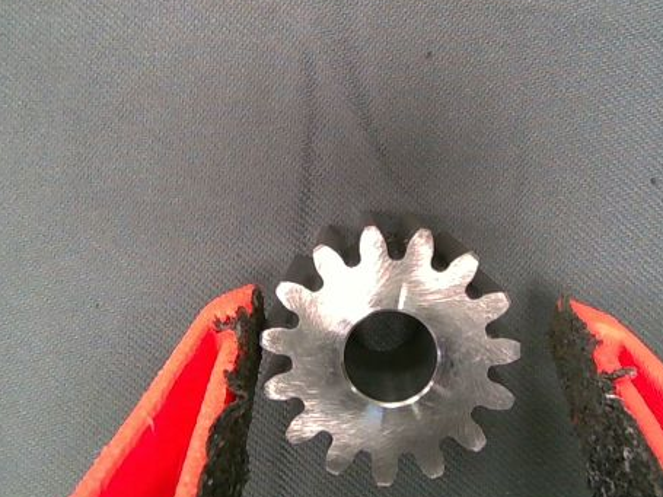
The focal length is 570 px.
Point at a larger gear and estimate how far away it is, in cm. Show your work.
Pixel: (385, 401)
Edges: (281, 355), (518, 355)
Size in the image = 518 - 281 = 237 px
Real size ≈ 3.8 cm
Depth = focal length × real size / size in the image = 570 × 3.8 / 237 = 9.1 cm
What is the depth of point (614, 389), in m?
0.07
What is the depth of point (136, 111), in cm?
11.4
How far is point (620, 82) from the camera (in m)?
0.11
